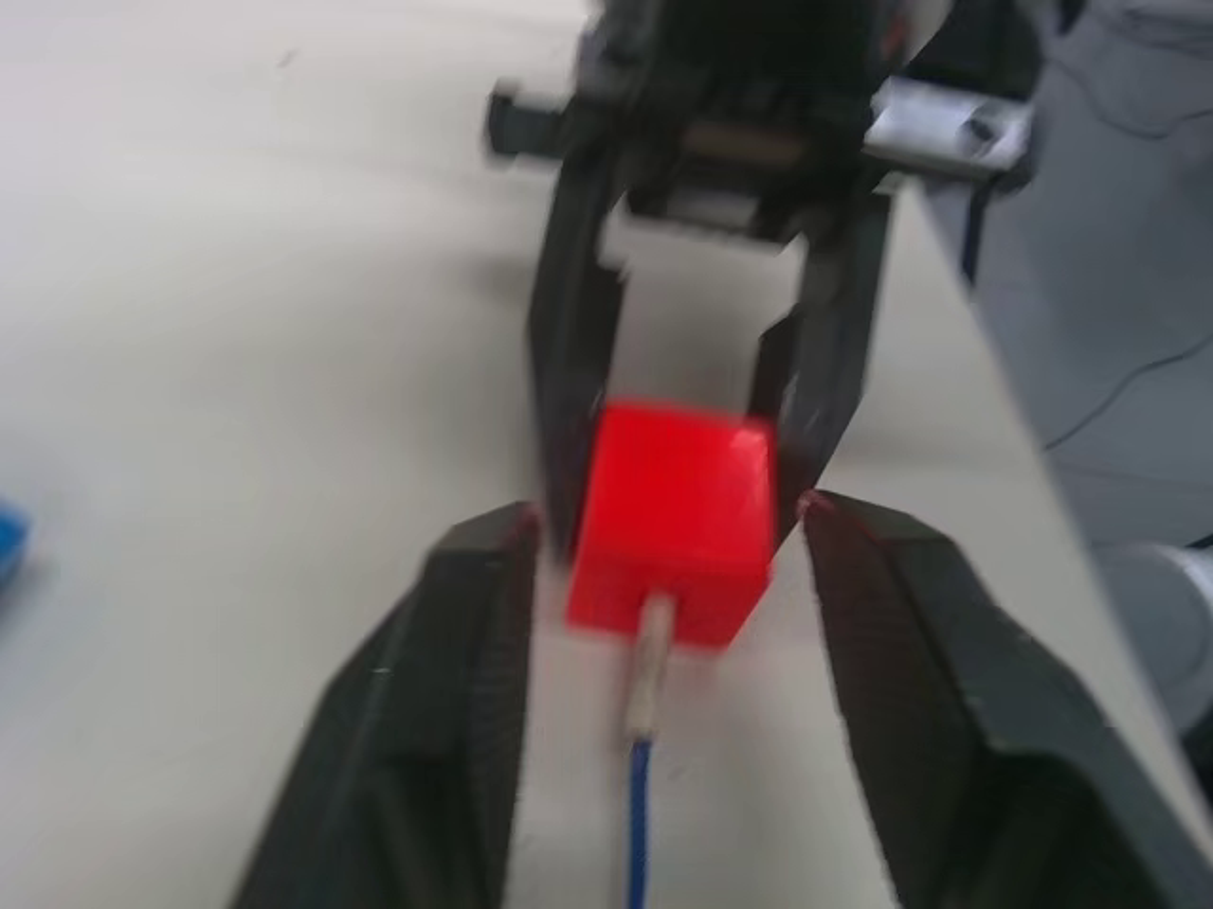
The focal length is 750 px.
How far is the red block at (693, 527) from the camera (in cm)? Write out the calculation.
Actual size ≈ 2.9 cm
Endpoints: (584, 509), (773, 541)
Size in pixels = sqrt((773 - 584)^2 + (541 - 509)^2) = 192 px
Distance from the camera = focal length * actual size / size in pixels = 750 * 2.9 / 192 = 11.3 cm
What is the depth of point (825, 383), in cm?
12.7
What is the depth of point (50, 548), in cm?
12.6
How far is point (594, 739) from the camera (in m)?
0.12
